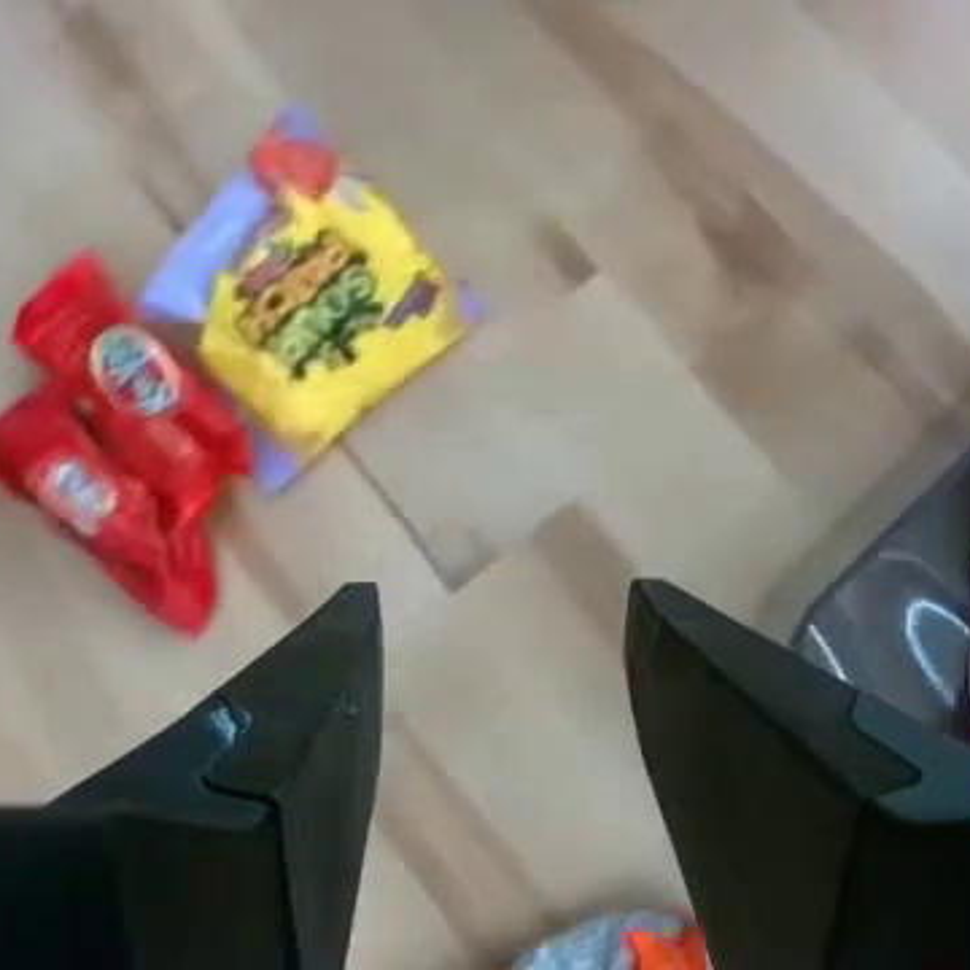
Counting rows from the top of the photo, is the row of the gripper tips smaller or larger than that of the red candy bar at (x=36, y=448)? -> larger
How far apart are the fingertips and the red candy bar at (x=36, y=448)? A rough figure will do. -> 7 in
